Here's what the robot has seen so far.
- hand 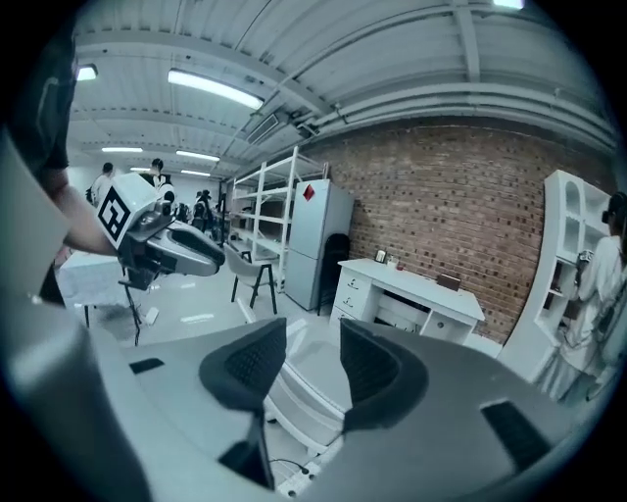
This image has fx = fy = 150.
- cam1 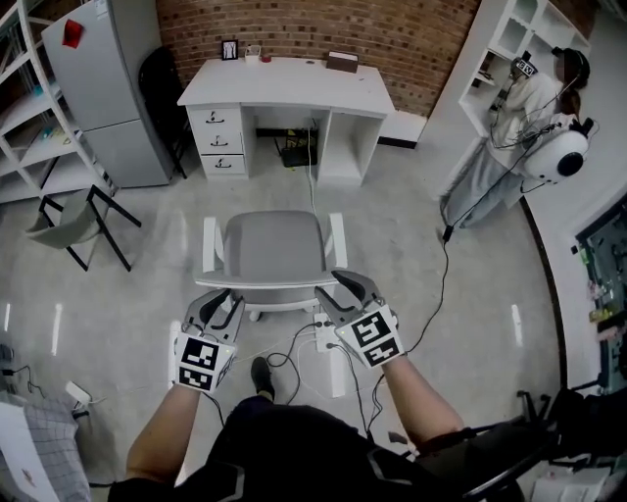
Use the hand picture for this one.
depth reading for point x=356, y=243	6.1ft.
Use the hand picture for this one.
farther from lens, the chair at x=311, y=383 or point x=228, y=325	Point x=228, y=325.
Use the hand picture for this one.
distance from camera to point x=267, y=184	10.9ft.
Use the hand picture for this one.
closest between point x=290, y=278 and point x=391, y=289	Point x=391, y=289.
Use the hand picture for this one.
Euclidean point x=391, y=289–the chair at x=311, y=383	2.9ft.
